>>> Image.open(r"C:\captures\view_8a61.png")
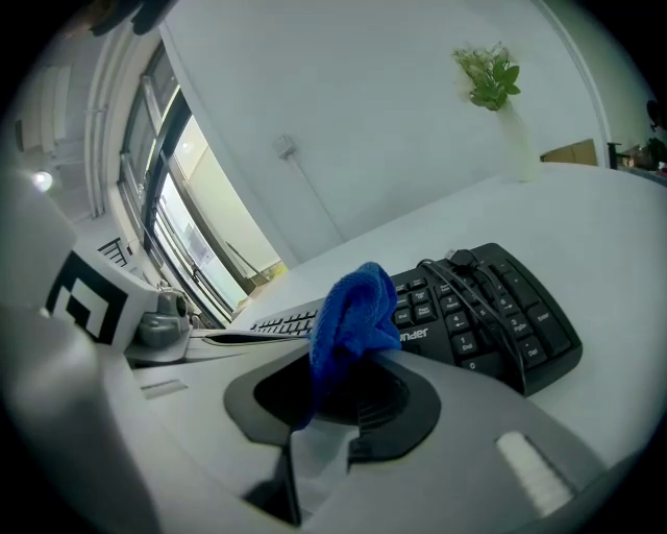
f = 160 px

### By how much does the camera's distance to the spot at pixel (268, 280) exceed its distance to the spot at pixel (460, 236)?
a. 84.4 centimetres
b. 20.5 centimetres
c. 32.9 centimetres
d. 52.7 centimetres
a

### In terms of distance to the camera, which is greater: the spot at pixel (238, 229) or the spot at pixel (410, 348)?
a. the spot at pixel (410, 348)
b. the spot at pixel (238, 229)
b

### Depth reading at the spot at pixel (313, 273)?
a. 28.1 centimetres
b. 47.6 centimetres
b

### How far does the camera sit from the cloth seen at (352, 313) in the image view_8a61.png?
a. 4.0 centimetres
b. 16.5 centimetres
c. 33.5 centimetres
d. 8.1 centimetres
d

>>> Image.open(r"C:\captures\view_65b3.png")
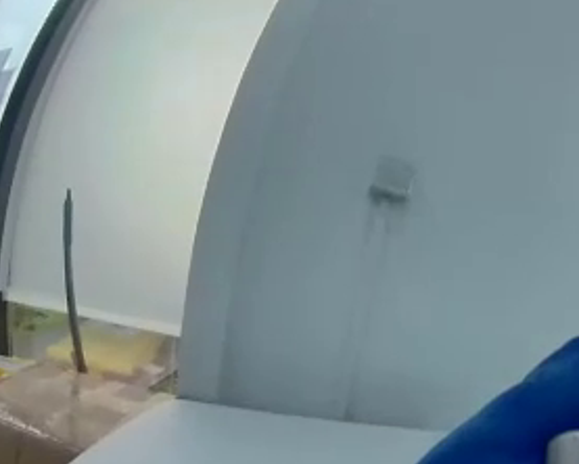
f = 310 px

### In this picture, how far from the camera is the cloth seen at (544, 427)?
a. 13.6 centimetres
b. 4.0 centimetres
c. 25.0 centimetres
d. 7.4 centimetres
d

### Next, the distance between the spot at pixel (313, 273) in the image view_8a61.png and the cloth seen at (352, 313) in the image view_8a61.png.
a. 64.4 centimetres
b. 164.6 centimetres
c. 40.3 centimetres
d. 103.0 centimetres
c

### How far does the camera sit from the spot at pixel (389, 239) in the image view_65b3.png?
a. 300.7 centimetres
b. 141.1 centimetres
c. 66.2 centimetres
c

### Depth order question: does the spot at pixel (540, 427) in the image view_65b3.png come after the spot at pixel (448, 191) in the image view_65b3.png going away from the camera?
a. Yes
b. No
b

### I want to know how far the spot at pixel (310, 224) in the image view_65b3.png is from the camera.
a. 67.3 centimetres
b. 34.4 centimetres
a

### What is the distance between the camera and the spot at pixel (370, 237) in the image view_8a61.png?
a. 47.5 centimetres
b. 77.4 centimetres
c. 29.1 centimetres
a

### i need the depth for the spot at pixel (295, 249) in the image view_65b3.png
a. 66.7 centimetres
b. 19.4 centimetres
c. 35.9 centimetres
a

